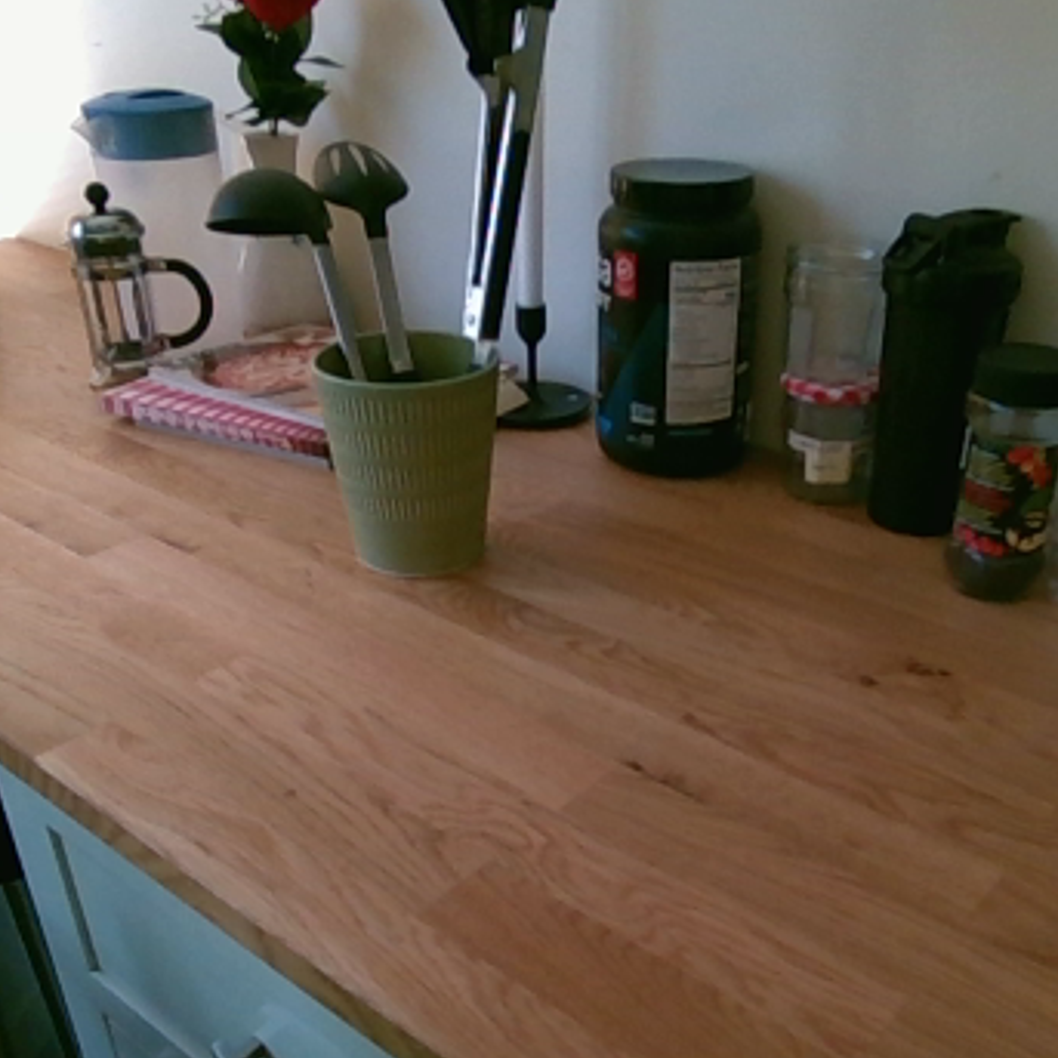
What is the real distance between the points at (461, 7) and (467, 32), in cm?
1.4
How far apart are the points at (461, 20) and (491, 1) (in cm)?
2.5
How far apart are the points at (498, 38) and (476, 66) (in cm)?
2.1
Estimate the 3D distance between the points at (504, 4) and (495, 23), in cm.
1.3
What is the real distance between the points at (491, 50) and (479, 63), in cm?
1.3
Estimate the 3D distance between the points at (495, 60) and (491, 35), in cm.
1.6
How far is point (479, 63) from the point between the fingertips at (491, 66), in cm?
1.1
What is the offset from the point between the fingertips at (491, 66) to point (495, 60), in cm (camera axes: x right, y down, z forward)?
0.3, 0.2, -1.1
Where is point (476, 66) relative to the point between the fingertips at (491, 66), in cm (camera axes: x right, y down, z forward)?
-0.9, 0.4, -0.7
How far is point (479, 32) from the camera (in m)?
0.731
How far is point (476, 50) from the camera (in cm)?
74.3
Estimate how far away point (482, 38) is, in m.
0.733
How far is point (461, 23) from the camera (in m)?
0.734
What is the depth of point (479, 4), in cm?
71.7
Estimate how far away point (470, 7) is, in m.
0.722
